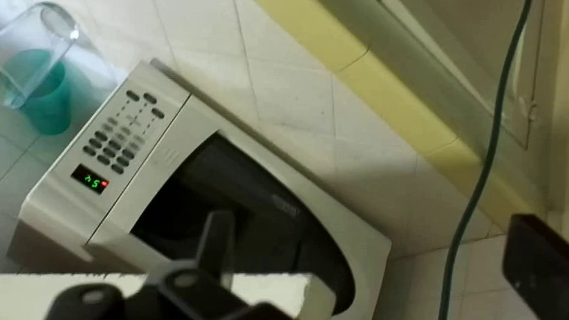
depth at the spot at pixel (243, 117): 28.2 in.
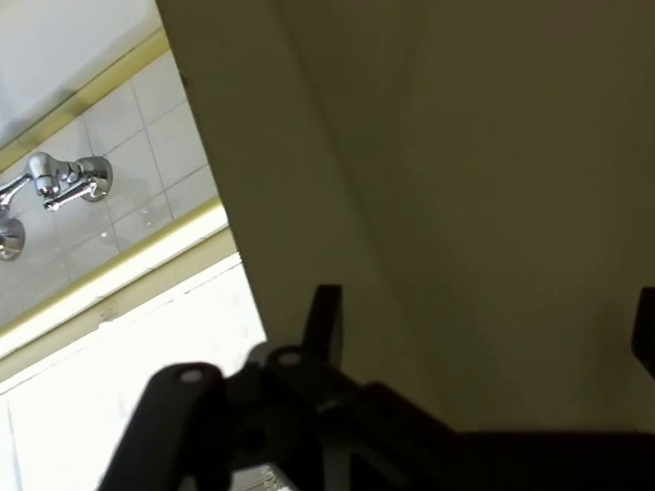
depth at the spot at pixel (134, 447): 3.6 in.
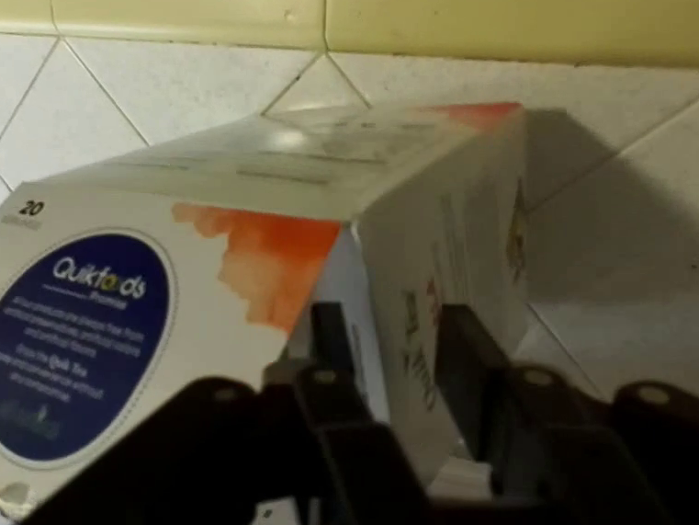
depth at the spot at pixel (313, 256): 6.1 in.
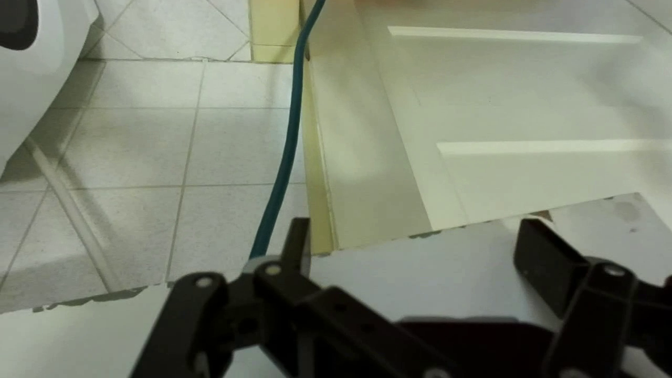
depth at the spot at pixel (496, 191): 22.4 in.
